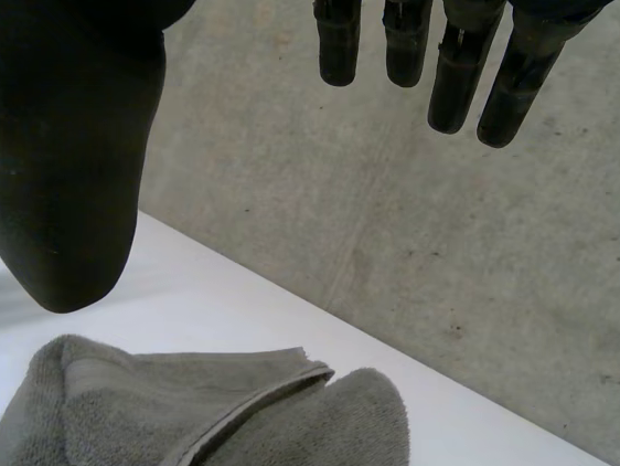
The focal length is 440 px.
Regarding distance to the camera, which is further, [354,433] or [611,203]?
[611,203]

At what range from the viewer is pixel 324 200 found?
2.459 feet

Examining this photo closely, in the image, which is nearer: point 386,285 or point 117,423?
point 117,423

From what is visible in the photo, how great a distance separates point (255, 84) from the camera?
2.623 feet

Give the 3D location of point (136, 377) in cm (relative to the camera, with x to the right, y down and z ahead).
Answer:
(-14.7, 12.2, 36.7)

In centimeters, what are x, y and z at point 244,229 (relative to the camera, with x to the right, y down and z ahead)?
(-12.3, -0.7, 82.1)

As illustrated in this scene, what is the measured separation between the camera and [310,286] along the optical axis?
766 millimetres

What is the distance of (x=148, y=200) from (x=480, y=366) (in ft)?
2.33

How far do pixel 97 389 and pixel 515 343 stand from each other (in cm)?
55.7

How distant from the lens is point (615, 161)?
56.7 cm

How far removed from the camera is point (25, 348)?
0.40 metres

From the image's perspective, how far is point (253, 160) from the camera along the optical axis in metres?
0.81

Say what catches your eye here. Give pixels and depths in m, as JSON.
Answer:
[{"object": "towel", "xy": [214, 433], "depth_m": 0.283}]

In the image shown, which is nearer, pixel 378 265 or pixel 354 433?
pixel 354 433

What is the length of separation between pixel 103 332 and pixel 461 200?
0.51 m

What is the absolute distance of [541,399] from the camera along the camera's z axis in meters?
0.61

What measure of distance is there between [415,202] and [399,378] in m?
0.27

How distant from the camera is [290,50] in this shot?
767 millimetres
